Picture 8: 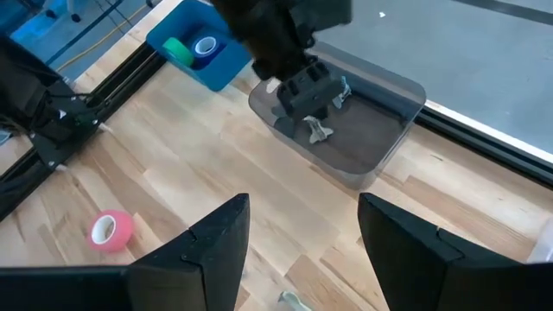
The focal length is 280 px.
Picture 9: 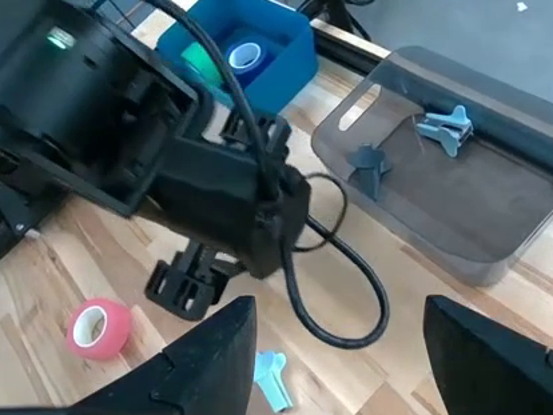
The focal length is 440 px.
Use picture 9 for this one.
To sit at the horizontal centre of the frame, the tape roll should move right.
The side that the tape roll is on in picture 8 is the left.
